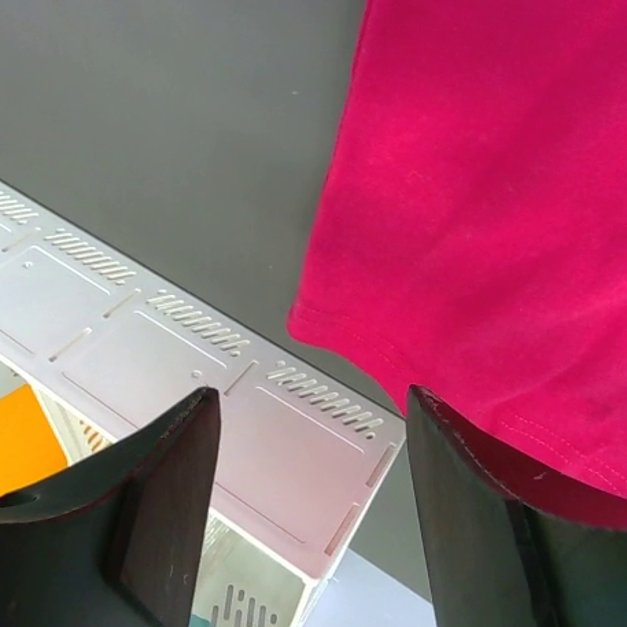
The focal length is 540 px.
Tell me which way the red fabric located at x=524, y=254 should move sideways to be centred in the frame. left
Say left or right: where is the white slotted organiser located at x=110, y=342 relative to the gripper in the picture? left
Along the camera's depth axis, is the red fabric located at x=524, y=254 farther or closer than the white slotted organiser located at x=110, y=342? closer
